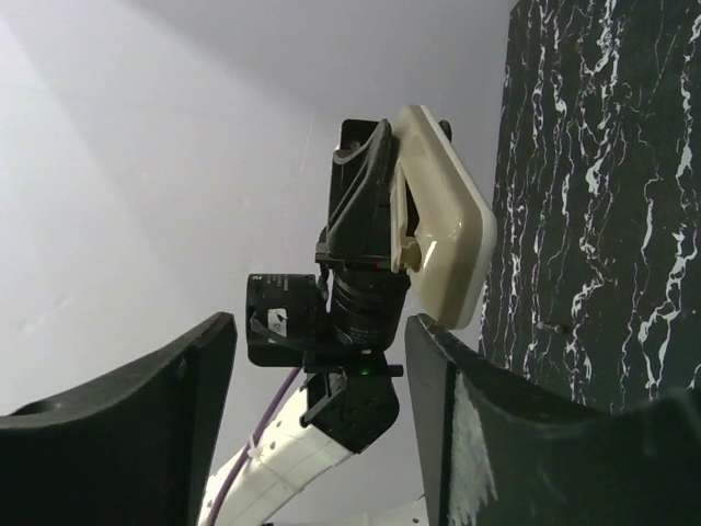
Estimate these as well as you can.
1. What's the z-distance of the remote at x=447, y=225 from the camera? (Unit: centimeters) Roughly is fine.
Roughly 16 cm
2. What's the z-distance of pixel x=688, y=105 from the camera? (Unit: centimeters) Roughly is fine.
Roughly 44 cm
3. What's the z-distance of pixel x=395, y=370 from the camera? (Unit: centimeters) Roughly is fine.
Roughly 38 cm
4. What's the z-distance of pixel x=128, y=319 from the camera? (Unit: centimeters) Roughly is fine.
Roughly 74 cm
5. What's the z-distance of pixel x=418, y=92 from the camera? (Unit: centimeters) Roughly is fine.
Roughly 81 cm
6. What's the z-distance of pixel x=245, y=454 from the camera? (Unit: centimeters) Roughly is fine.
Roughly 41 cm
